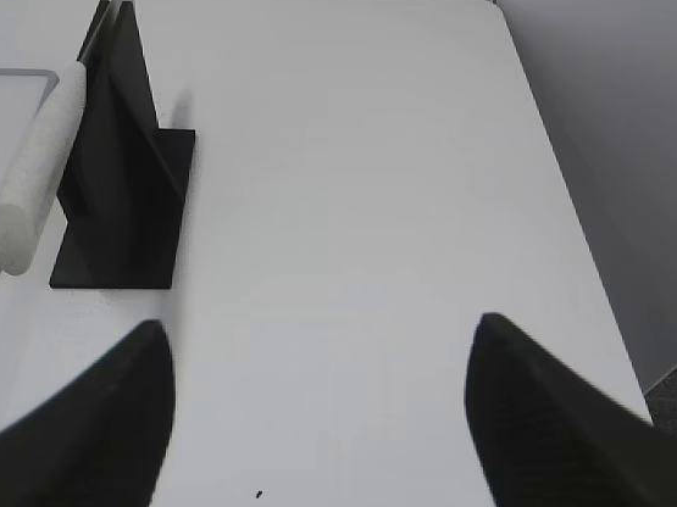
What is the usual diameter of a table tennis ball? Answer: A standard table tennis ball is 40 millimetres across.
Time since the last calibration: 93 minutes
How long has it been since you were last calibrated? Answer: 93 minutes
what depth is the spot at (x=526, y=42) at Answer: ~682 millimetres.
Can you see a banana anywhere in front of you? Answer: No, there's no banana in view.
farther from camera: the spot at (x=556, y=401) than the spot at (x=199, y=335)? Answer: No.
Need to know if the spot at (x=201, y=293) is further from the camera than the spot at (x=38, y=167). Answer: Yes.
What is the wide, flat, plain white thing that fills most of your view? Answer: It looks like a white tabletop.
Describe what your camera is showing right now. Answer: A mostly bare white tabletop with a black angular stand and a white cylinder at the upper left, a grey area on the right, and two blurry dark gripper fingers at the bottom.
